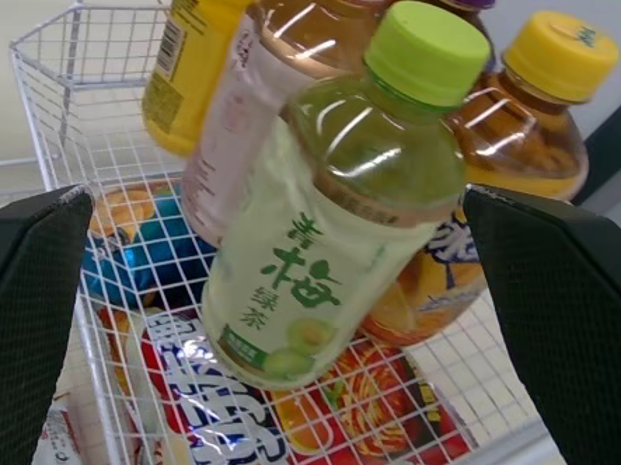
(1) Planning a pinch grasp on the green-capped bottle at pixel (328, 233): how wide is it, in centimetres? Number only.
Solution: 5.7
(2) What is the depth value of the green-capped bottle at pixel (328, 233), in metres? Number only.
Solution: 0.161
